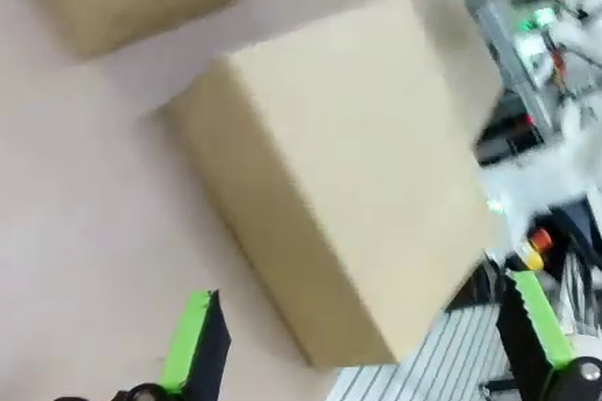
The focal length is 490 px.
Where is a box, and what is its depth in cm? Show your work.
Position in the image: (324, 137)
Edge pixels: (279, 36), (424, 333)
Span in the image = √((424 - 279)² + (333 - 36)²) = 331 px
Actual span ≈ 24.8 cm
Distance = focal length · actual span / span in the image = 490 · 24.8 / 331 = 36.7 cm
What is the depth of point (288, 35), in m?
0.343
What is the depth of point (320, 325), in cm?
35.6
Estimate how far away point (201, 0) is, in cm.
34.8
